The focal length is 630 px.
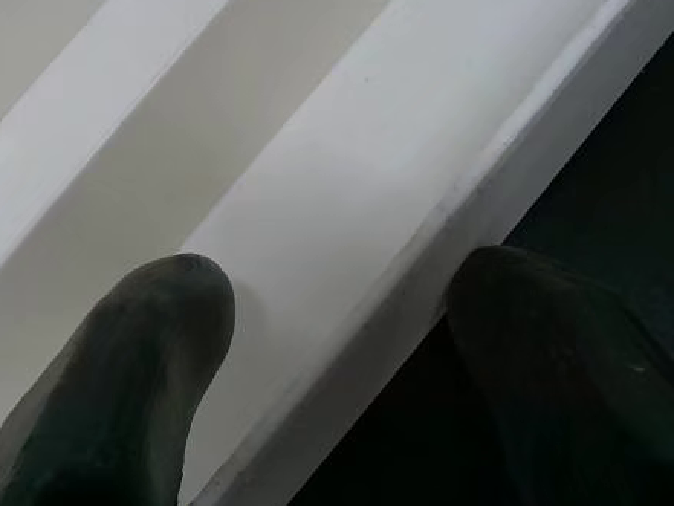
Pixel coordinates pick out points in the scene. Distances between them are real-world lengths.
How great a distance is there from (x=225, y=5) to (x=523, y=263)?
7.4 cm

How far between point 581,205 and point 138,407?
78mm

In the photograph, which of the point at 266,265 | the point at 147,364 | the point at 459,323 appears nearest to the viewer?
the point at 147,364

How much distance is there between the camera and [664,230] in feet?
0.332

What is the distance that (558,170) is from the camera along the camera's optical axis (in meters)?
0.105

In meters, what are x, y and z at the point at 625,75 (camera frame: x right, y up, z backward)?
(0.046, 0.029, -0.103)

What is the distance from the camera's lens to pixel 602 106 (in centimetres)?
10.3

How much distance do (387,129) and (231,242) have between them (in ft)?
0.132

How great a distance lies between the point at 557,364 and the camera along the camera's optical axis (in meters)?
0.072

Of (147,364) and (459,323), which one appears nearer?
(147,364)

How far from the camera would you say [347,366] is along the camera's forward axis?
0.081 m

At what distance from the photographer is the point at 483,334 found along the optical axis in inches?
3.50

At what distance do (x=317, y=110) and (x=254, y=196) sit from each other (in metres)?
0.023

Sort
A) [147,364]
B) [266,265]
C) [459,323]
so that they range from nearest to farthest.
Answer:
[147,364] < [459,323] < [266,265]

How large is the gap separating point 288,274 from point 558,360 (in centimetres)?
6.2

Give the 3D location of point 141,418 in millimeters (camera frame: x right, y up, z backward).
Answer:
(-19, -16, -60)

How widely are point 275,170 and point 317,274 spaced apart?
29 millimetres

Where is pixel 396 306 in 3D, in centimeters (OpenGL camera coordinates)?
(0.8, -0.7, -8.7)

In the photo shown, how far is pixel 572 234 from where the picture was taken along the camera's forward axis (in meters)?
0.104

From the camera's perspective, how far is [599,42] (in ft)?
0.281

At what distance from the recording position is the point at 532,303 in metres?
0.079

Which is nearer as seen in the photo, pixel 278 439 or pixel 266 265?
pixel 278 439

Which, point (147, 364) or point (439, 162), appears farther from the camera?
point (439, 162)
